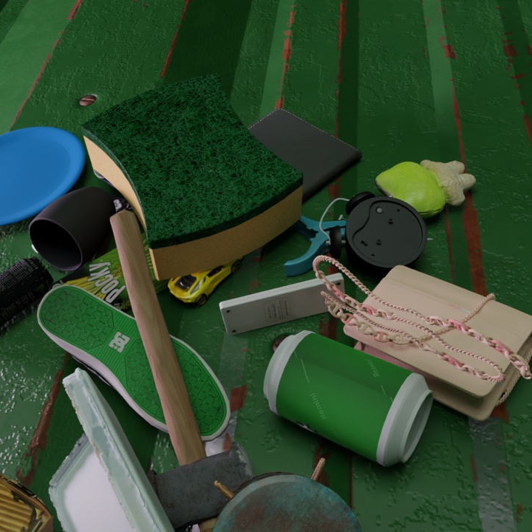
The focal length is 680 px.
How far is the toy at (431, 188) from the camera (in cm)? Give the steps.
Opposite edges: (375, 183), (475, 183)
Real span ~ 12.3 cm
Apparent span = 475 - 375 = 100 px
Distance = focal length * real span / apparent span = 680 * 12.3 / 100 = 83.6 cm
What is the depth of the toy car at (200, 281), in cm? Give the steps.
Opposite edges: (167, 285), (240, 265)
Real span ~ 9.1 cm
Apparent span = sqrt((240 - 167)**2 + (285 - 265)**2) = 76 px
Distance = focal length * real span / apparent span = 680 * 9.1 / 76 = 81.4 cm
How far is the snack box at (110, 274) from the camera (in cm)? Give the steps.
Opposite edges: (57, 282), (166, 283)
Real span ~ 13.4 cm
Apparent span = sqrt((166 - 57)**2 + (283 - 282)**2) = 109 px
Distance = focal length * real span / apparent span = 680 * 13.4 / 109 = 83.6 cm
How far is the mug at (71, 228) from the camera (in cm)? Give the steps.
Opposite edges: (41, 257), (111, 195)
Real span ~ 12.3 cm
Apparent span = sqrt((111 - 41)**2 + (257 - 195)**2) = 94 px
Distance = focal length * real span / apparent span = 680 * 12.3 / 94 = 89.0 cm
